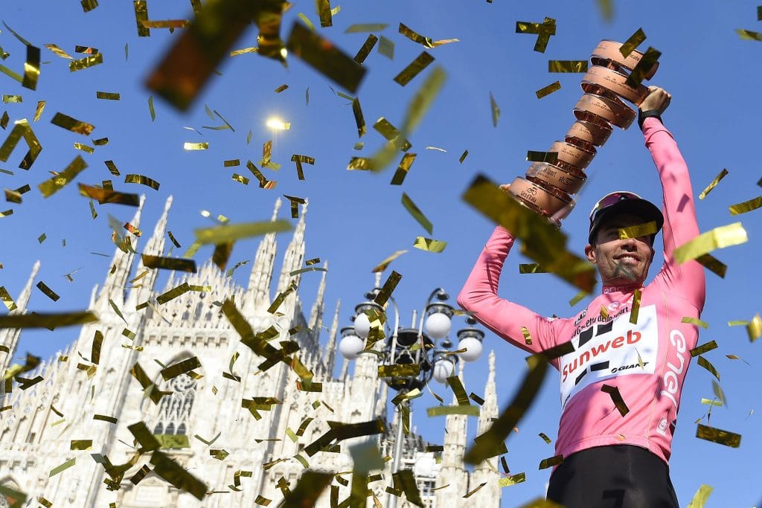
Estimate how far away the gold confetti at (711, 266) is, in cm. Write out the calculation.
Edge pixels: (697, 258), (725, 276)
True size ≈ 10.8 cm
Size in the image = √((725 - 697)² + (276 - 258)²) = 33 px
Focal length ≈ 630 px
Distance = focal length × true size / size in the image = 630 × 10.8 / 33 = 206.2 cm
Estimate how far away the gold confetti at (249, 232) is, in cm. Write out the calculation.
Edge pixels: (195, 238), (290, 224)
True size ≈ 27.0 cm
Size in the image = √((290 - 195)² + (238 - 224)²) = 96 px
Distance = focal length × true size / size in the image = 630 × 27.0 / 96 = 177.2 cm
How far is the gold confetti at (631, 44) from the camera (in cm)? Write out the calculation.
Edge pixels: (621, 54), (644, 31)
True size ≈ 12.7 cm
Size in the image = √((644 - 621)² + (54 - 31)²) = 33 px
Distance = focal length × true size / size in the image = 630 × 12.7 / 33 = 242.5 cm
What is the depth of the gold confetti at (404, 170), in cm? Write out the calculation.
Edge pixels: (412, 152), (394, 185)
True size ≈ 14.8 cm
Size in the image = √((412 - 394)² + (185 - 152)²) = 38 px
Distance = focal length × true size / size in the image = 630 × 14.8 / 38 = 245.4 cm
